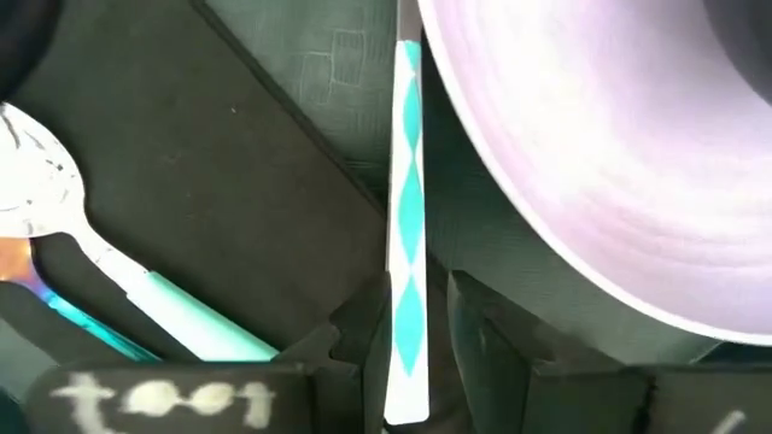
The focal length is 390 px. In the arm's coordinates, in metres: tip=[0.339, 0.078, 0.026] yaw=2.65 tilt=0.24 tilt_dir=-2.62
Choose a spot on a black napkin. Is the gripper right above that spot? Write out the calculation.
Black napkin: at (206, 181)
Spot straight below the gripper: (418, 280)
Offset right in the image ≈ -0.067 m
Offset up in the image ≈ 0.029 m
Image right, in the arm's axes = (cos(yaw), sin(yaw)) = (cos(2.65), sin(2.65)) = (-0.882, 0.472)
Image up, in the arm's axes = (-sin(yaw), cos(yaw)) = (-0.472, -0.882)
Move = offset right × image right + offset up × image up = -0.067 × (-0.882, 0.472) + 0.029 × (-0.472, -0.882) = (0.045, -0.057) m
Target = tip + move = (0.339, 0.078) + (0.045, -0.057) = (0.384, 0.021) m
Distance to move = √(0.045² + (-0.057)²) = 0.073 m
Lined up (within 0.02 m)? 0.073 ≥ 0.02, so no
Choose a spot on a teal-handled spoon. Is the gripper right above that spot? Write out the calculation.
Teal-handled spoon: at (72, 229)
Spot straight below the gripper: (418, 280)
Offset right in the image ≈ -0.111 m
Offset up in the image ≈ 0.014 m
Image right, in the arm's axes = (cos(yaw), sin(yaw)) = (cos(2.65), sin(2.65)) = (-0.882, 0.472)
Image up, in the arm's axes = (-sin(yaw), cos(yaw)) = (-0.472, -0.882)
Move = offset right × image right + offset up × image up = -0.111 × (-0.882, 0.472) + 0.014 × (-0.472, -0.882) = (0.091, -0.065) m
Target = tip + move = (0.339, 0.078) + (0.091, -0.065) = (0.430, 0.013) m
Distance to move = √(0.091² + (-0.065)²) = 0.112 m
Lined up (within 0.02 m)? 0.112 ≥ 0.02, so no
